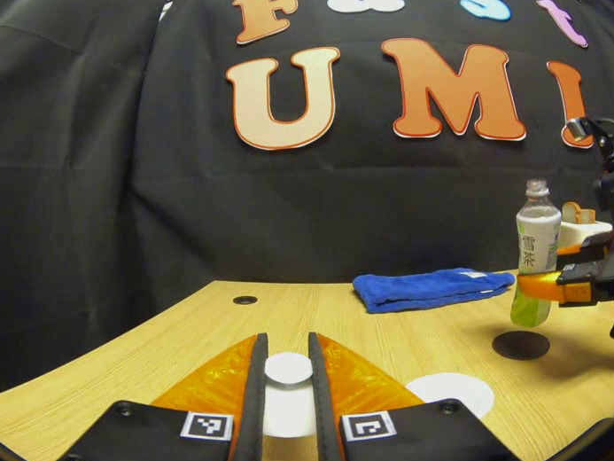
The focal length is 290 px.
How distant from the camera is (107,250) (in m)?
0.588

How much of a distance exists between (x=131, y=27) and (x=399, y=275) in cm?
119.6

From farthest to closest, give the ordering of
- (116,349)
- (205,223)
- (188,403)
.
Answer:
1. (205,223)
2. (116,349)
3. (188,403)

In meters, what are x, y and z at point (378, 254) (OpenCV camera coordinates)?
(0.180, 0.070, 0.694)

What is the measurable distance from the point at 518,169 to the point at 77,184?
1.091 metres

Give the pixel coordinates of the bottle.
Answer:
[538, 243]

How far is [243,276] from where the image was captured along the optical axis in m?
0.776

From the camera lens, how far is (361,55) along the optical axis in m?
0.603

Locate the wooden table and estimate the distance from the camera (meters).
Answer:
[142, 362], 0.319 meters

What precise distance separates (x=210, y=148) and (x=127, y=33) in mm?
567

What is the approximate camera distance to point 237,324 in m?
0.504

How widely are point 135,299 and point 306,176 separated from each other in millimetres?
614

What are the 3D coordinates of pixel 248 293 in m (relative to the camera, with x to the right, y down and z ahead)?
(-0.146, 0.182, 0.693)

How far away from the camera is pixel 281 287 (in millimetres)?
733

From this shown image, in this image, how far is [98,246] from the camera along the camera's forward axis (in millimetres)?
561

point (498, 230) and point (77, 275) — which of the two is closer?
point (77, 275)

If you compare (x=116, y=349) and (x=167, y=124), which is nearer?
(x=116, y=349)

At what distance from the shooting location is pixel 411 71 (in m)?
0.578

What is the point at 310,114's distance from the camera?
66.1 cm

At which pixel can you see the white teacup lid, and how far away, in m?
(288,410), 0.088 m

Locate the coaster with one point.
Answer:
(522, 346)

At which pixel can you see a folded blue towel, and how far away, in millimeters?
(429, 288), 559 millimeters
